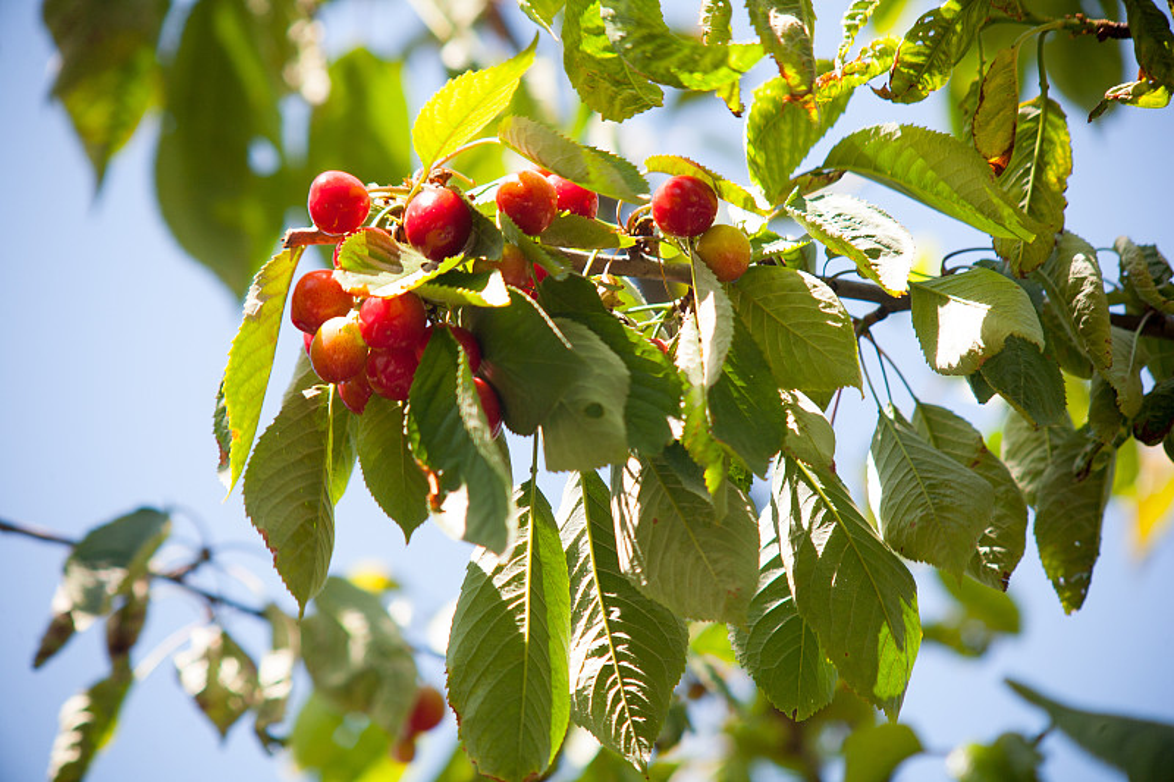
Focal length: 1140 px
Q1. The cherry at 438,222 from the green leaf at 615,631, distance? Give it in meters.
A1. 0.129 m.

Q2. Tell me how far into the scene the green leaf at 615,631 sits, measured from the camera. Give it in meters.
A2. 0.330 m.

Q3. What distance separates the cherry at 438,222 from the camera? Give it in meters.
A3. 0.289 m.

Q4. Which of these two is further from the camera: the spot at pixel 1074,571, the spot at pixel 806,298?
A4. The spot at pixel 1074,571.

